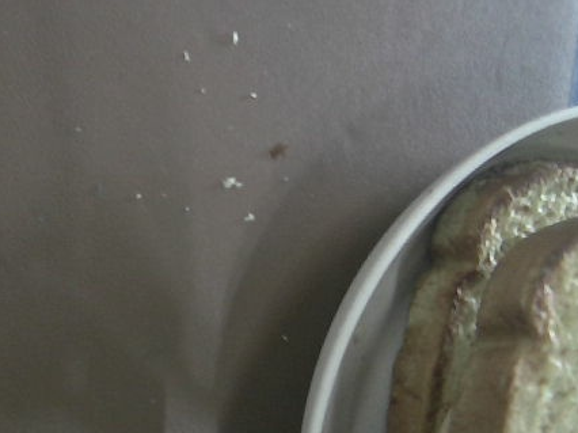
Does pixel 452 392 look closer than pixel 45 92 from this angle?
No

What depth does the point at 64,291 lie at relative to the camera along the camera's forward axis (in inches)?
6.02

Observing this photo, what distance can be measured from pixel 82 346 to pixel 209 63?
8.0 centimetres

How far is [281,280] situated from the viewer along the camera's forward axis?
7.05 inches

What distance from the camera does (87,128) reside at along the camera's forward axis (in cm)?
15.0

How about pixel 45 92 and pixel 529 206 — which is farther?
pixel 529 206

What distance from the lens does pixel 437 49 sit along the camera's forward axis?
0.632ft

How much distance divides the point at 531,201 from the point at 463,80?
44mm

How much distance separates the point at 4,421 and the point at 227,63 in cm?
10.6

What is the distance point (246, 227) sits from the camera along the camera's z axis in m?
0.17

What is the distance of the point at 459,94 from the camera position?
0.20 metres

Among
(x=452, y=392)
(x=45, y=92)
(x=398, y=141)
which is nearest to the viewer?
(x=45, y=92)

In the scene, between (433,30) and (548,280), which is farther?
(433,30)

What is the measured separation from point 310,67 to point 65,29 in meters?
0.07

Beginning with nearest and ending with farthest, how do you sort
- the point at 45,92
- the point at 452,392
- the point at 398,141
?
the point at 45,92, the point at 452,392, the point at 398,141

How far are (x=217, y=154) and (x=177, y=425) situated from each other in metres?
0.07

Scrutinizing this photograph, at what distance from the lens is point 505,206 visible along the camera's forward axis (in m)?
0.18

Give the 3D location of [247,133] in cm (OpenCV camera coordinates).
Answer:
(-1.1, -2.2, 16.9)

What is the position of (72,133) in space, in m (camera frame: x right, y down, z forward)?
(-0.052, -0.020, 0.149)

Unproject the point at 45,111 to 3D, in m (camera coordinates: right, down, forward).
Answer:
(-0.058, -0.025, 0.145)

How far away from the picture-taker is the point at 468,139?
0.663 feet

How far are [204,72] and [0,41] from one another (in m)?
0.05

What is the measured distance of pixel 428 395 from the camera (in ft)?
0.57
